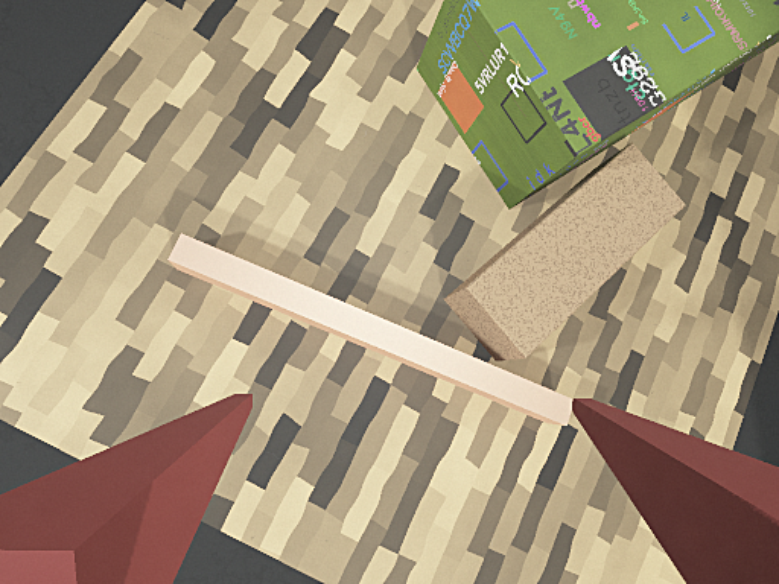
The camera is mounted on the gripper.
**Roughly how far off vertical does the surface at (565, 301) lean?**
roughly 90°

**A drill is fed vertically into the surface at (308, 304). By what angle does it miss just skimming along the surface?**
roughly 90°

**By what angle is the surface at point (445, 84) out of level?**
roughly 90°

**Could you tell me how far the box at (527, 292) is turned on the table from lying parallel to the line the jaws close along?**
roughly 42°

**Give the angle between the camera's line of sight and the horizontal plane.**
roughly 76°

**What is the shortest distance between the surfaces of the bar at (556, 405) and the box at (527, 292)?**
roughly 7 millimeters

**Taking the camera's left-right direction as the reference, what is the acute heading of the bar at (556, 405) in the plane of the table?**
roughly 22°

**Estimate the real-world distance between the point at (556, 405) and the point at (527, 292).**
roughly 65 millimeters

